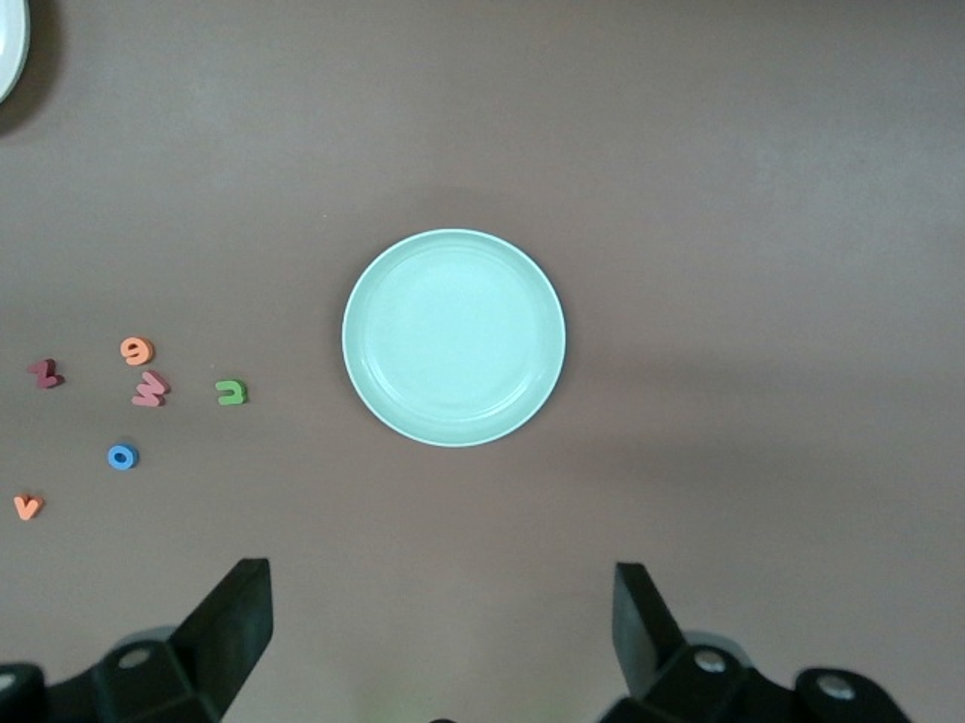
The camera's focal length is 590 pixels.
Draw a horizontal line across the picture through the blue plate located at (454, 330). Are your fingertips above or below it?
below
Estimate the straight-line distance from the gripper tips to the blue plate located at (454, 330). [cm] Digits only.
38.6
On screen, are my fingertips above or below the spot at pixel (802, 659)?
above
